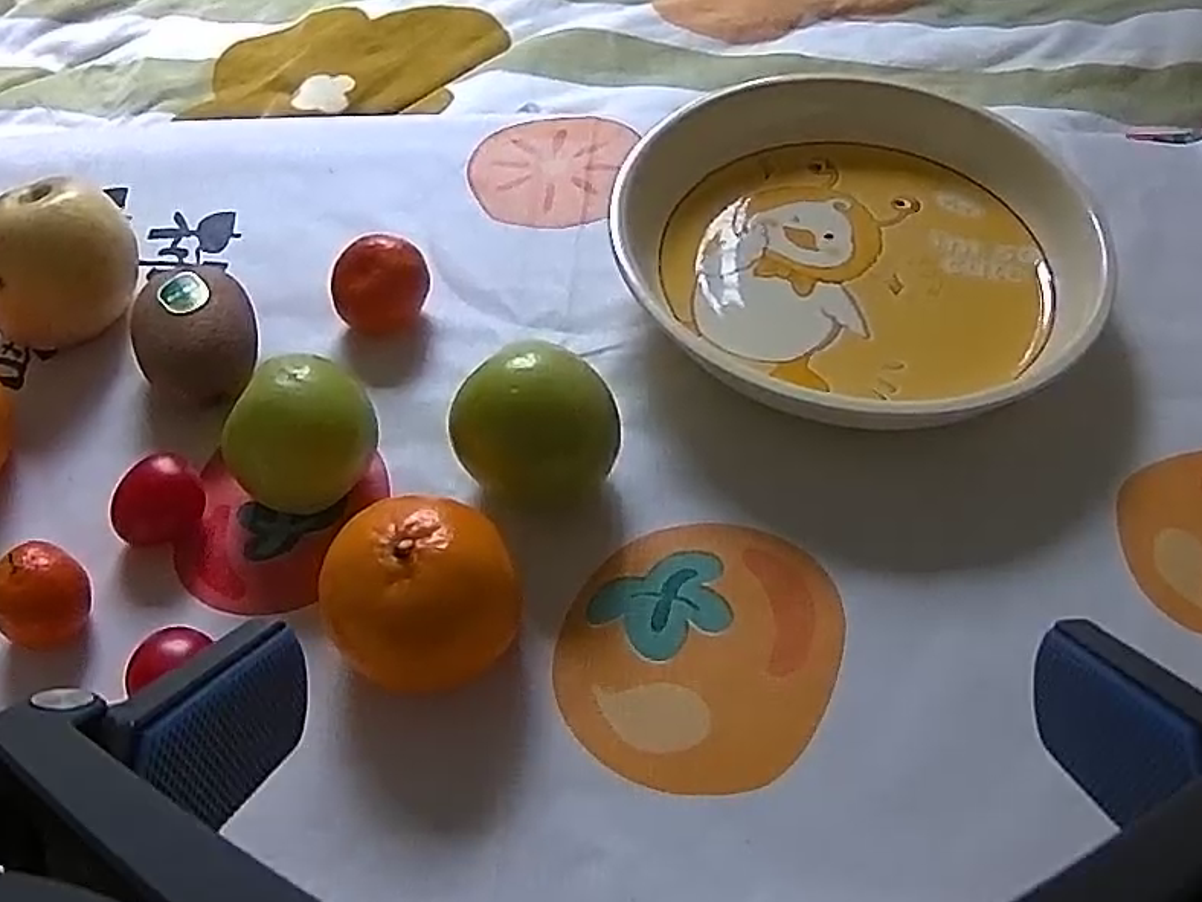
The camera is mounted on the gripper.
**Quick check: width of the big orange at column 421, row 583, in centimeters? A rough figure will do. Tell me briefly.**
I'd put it at 6 cm.

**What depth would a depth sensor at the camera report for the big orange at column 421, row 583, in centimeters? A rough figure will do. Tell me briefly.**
Approximately 31 cm.

